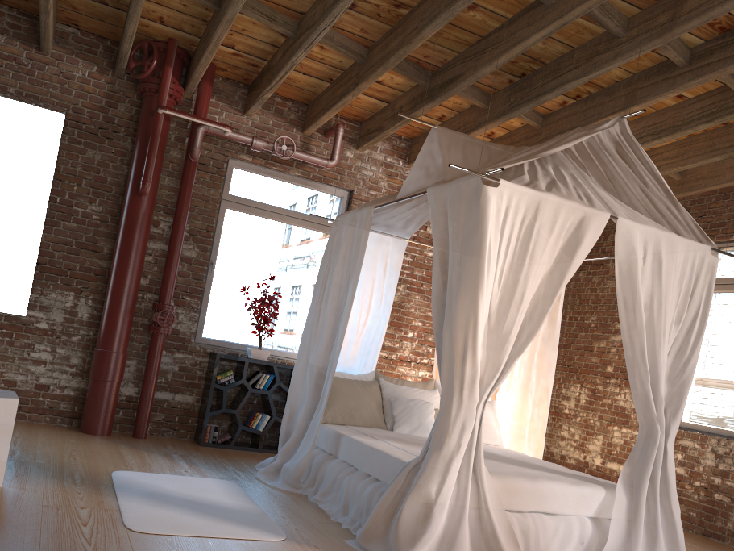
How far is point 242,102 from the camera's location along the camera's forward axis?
691 centimetres

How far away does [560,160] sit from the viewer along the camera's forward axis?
462 cm

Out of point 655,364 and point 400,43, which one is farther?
point 400,43

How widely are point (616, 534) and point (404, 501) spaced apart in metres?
1.42

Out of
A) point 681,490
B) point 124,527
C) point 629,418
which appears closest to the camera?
point 124,527

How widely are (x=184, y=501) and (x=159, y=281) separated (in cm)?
283

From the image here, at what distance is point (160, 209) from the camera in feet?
21.5

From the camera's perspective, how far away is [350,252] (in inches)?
211

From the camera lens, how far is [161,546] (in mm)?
3244

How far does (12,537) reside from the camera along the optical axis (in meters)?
3.03

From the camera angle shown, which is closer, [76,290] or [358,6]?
[358,6]

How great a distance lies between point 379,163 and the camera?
7447 mm

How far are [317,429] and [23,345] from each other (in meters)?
2.82

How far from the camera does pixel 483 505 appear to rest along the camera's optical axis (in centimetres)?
371

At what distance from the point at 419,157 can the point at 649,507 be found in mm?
2739

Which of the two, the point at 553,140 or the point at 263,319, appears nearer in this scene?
the point at 553,140

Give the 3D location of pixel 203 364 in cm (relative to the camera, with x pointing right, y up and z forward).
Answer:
(-153, -83, 665)

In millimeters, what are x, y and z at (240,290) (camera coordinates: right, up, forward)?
(-1221, -152, 6911)

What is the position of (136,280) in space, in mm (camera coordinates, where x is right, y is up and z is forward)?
(-1981, -47, 6182)

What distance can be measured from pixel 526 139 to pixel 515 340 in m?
3.23

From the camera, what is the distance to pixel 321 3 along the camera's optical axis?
510cm

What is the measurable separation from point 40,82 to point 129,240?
1512 mm

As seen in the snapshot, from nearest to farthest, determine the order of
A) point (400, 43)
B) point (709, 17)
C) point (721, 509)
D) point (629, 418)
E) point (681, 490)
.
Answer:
point (709, 17), point (400, 43), point (721, 509), point (681, 490), point (629, 418)
